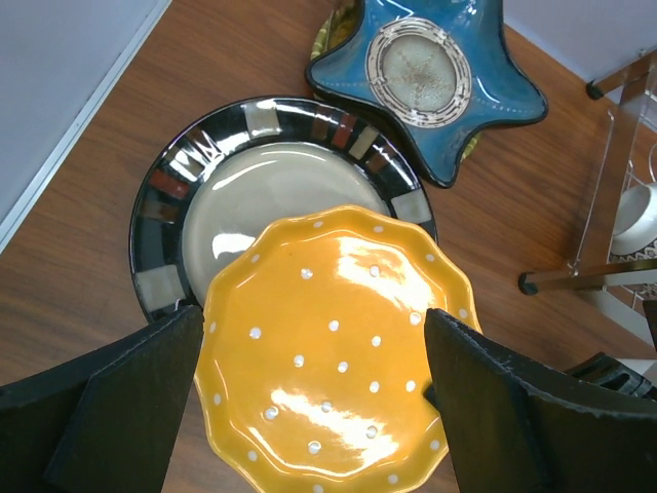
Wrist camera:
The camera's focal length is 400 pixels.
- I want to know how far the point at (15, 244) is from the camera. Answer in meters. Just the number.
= 0.280
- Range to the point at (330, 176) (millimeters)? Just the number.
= 315
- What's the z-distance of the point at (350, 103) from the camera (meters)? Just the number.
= 0.303
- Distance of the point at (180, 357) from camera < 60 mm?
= No
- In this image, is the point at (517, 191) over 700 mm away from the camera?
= No
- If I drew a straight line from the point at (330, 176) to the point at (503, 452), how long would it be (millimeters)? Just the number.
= 257
